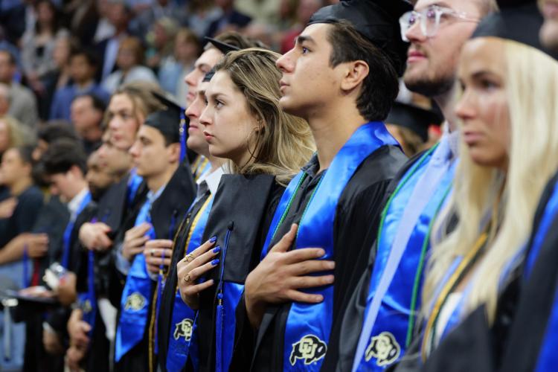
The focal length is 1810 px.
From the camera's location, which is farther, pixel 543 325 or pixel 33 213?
pixel 33 213

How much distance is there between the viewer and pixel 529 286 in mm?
3557

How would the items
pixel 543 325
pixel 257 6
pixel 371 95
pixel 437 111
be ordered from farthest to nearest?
pixel 257 6, pixel 437 111, pixel 371 95, pixel 543 325

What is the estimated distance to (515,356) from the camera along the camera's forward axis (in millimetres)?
3566

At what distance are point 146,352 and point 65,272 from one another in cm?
327

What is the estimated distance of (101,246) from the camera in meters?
11.4

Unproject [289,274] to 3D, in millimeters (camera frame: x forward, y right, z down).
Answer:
(6230, 37, 303)

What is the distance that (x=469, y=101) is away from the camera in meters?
4.23

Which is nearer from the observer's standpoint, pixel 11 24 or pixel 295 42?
pixel 295 42

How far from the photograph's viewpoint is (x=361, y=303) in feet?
18.1

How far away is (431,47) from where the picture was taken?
18.4ft

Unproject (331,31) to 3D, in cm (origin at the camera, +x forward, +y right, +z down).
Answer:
(675, 20, -57)

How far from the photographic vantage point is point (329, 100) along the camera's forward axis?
21.8 ft

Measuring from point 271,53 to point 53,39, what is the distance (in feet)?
57.1

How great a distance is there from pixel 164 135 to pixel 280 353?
14.2ft

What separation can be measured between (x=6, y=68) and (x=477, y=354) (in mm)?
18486

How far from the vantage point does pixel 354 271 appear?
5828 millimetres

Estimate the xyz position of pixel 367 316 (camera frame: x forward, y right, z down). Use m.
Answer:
(5.31, 0.26, 0.38)

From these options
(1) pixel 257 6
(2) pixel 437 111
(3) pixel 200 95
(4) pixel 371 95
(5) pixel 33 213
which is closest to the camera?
(4) pixel 371 95

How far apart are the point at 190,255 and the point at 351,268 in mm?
2038

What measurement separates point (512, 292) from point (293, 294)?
2.46 metres

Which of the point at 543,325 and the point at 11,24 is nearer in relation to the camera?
the point at 543,325

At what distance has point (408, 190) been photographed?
5.60 meters
